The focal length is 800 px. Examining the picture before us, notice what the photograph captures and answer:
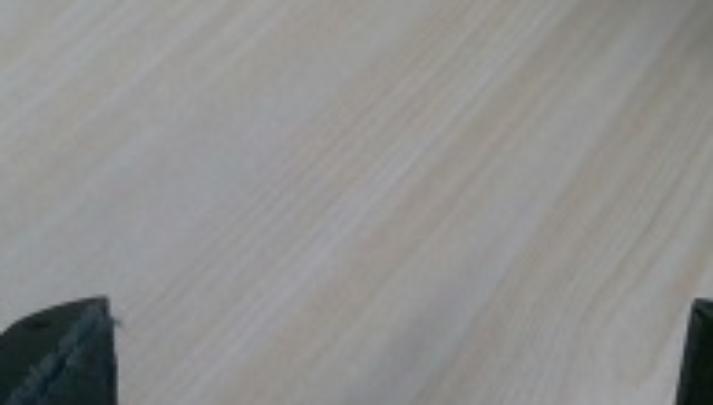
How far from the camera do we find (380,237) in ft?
0.58

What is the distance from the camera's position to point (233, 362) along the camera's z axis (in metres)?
0.15

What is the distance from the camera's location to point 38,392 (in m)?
0.07

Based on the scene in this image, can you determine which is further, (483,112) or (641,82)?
(641,82)

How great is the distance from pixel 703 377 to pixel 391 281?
0.286ft

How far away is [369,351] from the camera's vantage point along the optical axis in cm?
16.0

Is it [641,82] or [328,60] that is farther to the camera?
[641,82]

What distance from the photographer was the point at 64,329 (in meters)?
0.08

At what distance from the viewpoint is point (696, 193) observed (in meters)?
0.22

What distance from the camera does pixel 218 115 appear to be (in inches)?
7.25

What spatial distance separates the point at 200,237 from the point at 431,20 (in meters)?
0.10

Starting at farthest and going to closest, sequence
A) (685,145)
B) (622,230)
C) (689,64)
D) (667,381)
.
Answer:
1. (689,64)
2. (685,145)
3. (622,230)
4. (667,381)

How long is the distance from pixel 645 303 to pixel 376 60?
3.50 inches

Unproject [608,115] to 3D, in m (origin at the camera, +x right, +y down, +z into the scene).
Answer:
(0.068, -0.023, 0.223)

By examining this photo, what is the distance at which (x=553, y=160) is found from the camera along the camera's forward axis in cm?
20.7

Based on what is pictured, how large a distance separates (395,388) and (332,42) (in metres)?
0.09

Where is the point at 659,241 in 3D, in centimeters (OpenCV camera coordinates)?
(7.6, 1.0, 20.2)

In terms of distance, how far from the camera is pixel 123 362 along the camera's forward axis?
144 mm

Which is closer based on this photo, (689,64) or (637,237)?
(637,237)

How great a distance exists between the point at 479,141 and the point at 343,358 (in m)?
0.07

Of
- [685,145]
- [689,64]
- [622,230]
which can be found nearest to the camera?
[622,230]

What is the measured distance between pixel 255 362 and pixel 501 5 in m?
0.14

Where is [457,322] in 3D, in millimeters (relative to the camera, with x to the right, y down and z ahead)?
(22, 26, 170)
